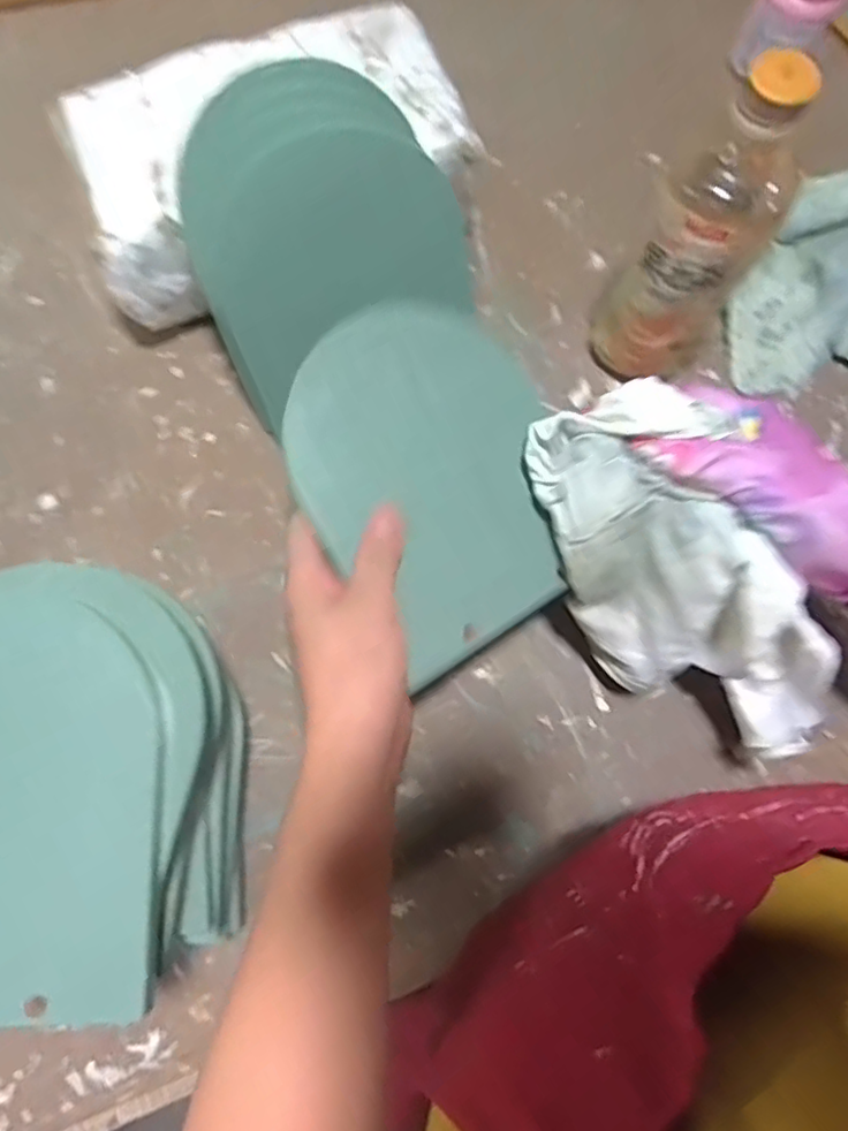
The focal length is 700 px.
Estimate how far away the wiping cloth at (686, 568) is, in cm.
35.4
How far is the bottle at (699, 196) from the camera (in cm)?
39.2
